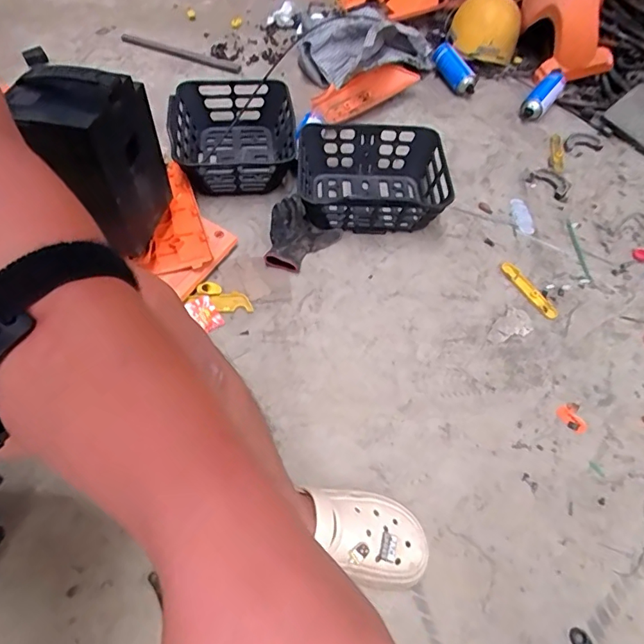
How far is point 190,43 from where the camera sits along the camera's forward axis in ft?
4.459

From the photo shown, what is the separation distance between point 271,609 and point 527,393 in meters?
0.802

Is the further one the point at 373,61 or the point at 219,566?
the point at 373,61

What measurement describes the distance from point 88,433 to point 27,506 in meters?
0.657

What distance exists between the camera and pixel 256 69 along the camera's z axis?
130.1 cm

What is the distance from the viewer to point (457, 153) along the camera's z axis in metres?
1.160

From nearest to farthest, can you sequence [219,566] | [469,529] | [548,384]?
1. [219,566]
2. [469,529]
3. [548,384]

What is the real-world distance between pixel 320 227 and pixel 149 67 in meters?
0.764

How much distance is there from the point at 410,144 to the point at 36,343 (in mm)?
1027

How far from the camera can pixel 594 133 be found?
1.249 m

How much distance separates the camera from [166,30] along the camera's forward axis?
1397 millimetres

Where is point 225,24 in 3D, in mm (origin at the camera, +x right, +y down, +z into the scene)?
(-283, -874, 1393)

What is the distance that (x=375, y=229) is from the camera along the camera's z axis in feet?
3.296

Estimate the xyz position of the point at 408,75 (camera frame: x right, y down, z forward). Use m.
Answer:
(0.224, -0.641, 1.233)

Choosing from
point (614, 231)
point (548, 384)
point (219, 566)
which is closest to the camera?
point (219, 566)

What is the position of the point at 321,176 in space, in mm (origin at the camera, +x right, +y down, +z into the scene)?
(-1, -336, 1094)

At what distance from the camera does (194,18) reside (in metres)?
1.416

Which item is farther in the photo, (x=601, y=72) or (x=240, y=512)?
(x=601, y=72)

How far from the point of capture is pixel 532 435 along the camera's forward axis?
2.650ft

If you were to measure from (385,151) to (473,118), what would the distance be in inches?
13.58

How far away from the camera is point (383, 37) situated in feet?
4.051

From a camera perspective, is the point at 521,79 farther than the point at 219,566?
Yes

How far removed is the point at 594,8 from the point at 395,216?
590mm
